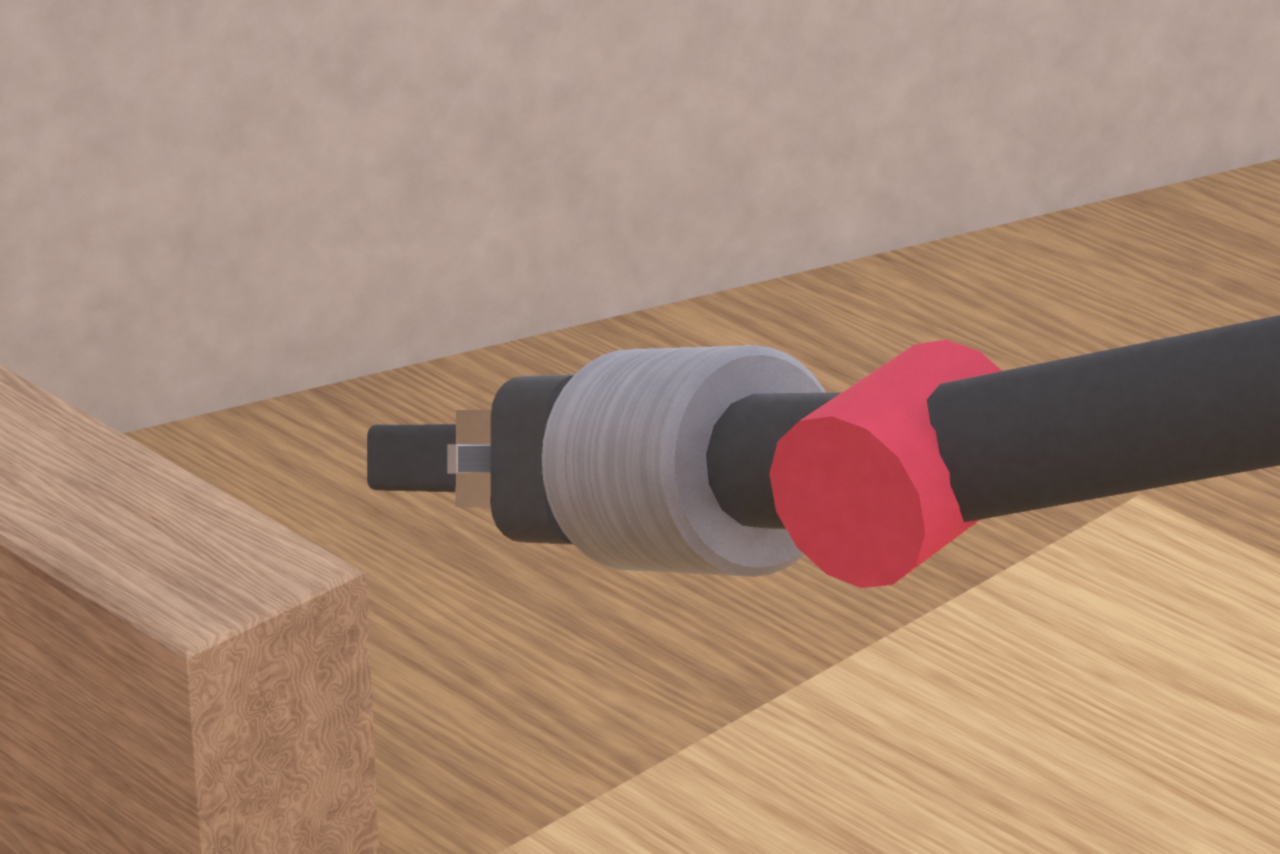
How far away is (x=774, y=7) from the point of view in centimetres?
379.2

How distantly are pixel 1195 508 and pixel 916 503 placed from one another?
2.491 metres

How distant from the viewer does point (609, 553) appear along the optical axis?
3.919ft

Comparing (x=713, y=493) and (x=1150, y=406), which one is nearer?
(x=1150, y=406)

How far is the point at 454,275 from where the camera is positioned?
375.7cm

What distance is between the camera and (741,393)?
3.805 feet

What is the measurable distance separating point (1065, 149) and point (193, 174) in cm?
102.1

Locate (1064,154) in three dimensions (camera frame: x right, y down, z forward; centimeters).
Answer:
(46.5, -29.8, 405.5)

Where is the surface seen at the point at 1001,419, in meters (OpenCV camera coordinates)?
(0.104, -0.002, 1.070)

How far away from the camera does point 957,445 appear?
1076mm

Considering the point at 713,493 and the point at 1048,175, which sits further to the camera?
the point at 1048,175

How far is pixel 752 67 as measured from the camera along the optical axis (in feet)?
12.508

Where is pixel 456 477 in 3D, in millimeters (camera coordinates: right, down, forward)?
(-62, 17, 1260)

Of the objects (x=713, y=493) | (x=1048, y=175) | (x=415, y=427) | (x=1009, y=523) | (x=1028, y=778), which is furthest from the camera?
(x=1048, y=175)

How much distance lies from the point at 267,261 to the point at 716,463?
99.86 inches

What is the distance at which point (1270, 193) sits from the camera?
162.29 inches

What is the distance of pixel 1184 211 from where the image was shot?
408.3cm

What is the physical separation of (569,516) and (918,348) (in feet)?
0.460

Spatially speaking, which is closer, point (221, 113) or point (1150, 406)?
point (1150, 406)

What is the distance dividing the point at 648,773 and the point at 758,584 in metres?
1.680

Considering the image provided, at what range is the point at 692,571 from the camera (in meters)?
1.177

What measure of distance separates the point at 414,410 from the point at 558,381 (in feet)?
8.186

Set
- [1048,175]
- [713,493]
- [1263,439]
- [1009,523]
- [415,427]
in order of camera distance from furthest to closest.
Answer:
[1048,175] > [1009,523] > [415,427] > [713,493] > [1263,439]
